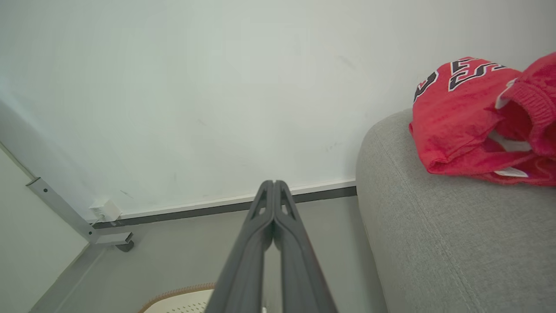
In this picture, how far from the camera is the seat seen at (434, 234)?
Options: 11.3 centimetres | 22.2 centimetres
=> 22.2 centimetres
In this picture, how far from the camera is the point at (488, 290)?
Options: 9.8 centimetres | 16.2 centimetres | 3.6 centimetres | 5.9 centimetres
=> 16.2 centimetres
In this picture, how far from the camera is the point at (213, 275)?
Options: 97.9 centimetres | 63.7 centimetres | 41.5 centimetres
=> 63.7 centimetres
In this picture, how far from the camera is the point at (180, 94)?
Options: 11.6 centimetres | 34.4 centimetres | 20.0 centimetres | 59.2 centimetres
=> 59.2 centimetres
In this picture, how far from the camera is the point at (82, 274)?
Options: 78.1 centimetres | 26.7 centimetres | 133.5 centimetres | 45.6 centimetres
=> 78.1 centimetres
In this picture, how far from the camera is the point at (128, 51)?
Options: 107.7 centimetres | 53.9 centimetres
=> 53.9 centimetres
